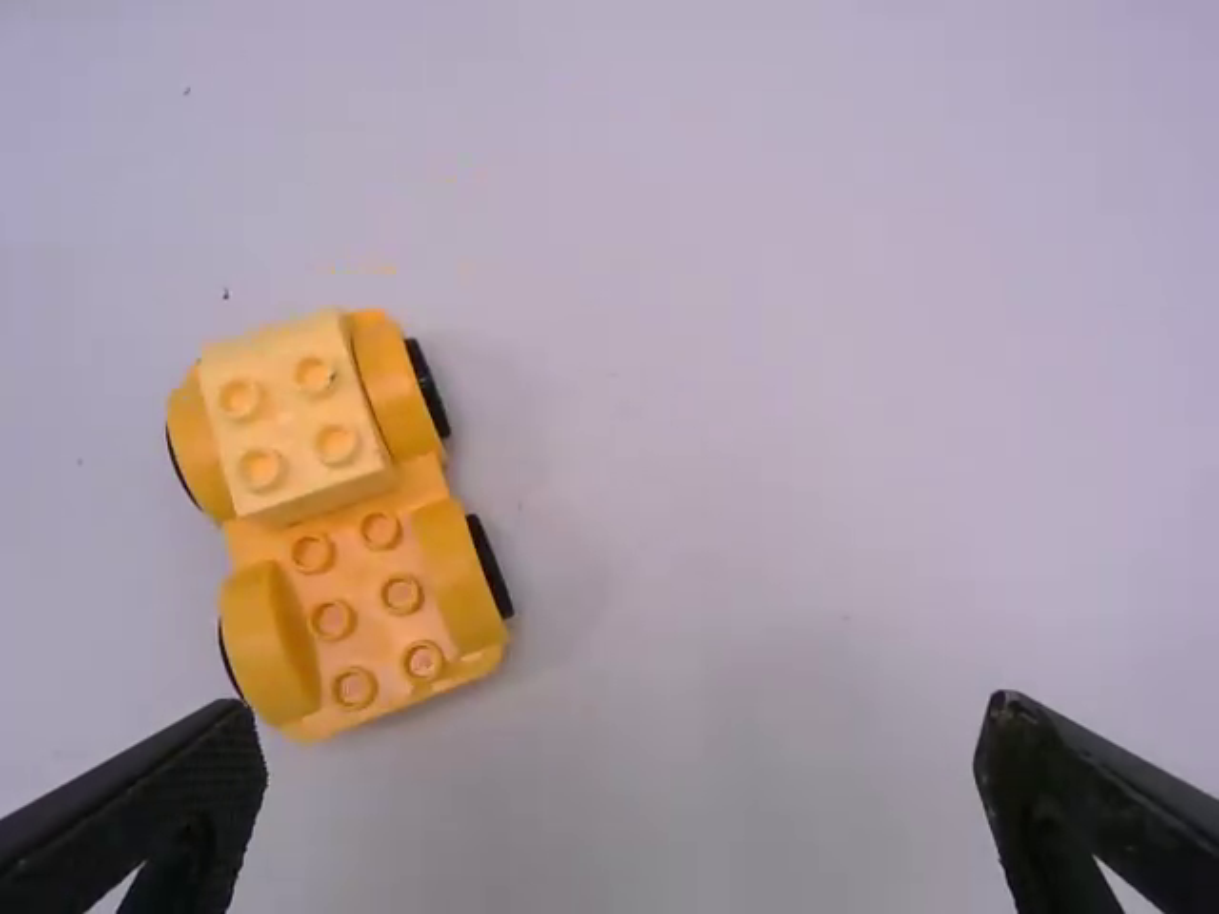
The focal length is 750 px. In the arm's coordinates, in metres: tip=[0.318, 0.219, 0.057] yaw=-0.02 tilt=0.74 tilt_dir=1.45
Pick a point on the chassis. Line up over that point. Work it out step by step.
Chassis: at (366, 612)
Where the gripper would land: (584, 711)
Gap right in the image ≈ -0.050 m
Gap up in the image ≈ 0.022 m
Image right, in the arm's axes = (cos(yaw), sin(yaw)) = (cos(-0.02), sin(-0.02)) = (1.000, -0.020)
Image up, in the arm's axes = (-sin(yaw), cos(yaw)) = (0.020, 1.000)
Move = gap right × image right + gap up × image up = -0.050 × (1.000, -0.020) + 0.022 × (0.020, 1.000) = (-0.050, 0.023) m
Goal = tip + move = (0.318, 0.219) + (-0.050, 0.023) = (0.268, 0.242) m
Distance to move = √((-0.050)² + 0.023²) = 0.055 m
Lined up already (within 0.02 m)? 0.055 ≥ 0.02, so no
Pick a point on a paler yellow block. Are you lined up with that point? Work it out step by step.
Paler yellow block: at (298, 414)
Where the gripper would land: (584, 711)
Gap right in the image ≈ -0.063 m
Gap up in the image ≈ 0.062 m
Image right, in the arm's axes = (cos(yaw), sin(yaw)) = (cos(-0.02), sin(-0.02)) = (1.000, -0.020)
Image up, in the arm's axes = (-sin(yaw), cos(yaw)) = (0.020, 1.000)
Move = gap right × image right + gap up × image up = -0.063 × (1.000, -0.020) + 0.062 × (0.020, 1.000) = (-0.062, 0.063) m
Goal = tip + move = (0.318, 0.219) + (-0.062, 0.063) = (0.256, 0.282) m
Distance to move = √((-0.062)² + 0.063²) = 0.088 m
Lined up (within 0.02 m)? 0.088 ≥ 0.02, so no
